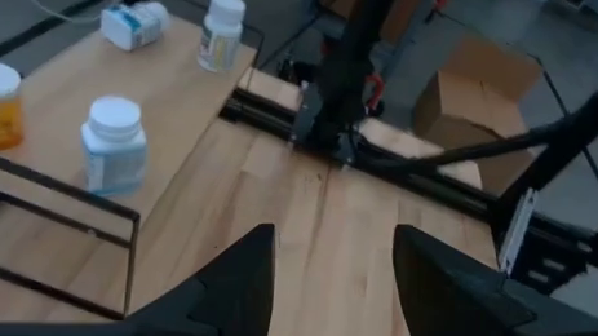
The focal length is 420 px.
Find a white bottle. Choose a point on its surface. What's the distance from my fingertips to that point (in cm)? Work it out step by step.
Where the fingertips would meet: at (341, 247), depth ≈ 11.0 cm
White bottle: at (114, 140), depth ≈ 34.1 cm
Ahead = object depth − fingertip depth = 34.1 − 11.0 = 23.1 cm
Right of the fingertips ≈ -16.4 cm
Down from the fingertips ≈ -4.7 cm
Distance = √(ahead² + right² + down²) = √(23.1² + (-16.4)² + (-4.7)²) = 28.7 cm
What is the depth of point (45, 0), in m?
2.306
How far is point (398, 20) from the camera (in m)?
2.634
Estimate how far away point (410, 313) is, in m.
0.096
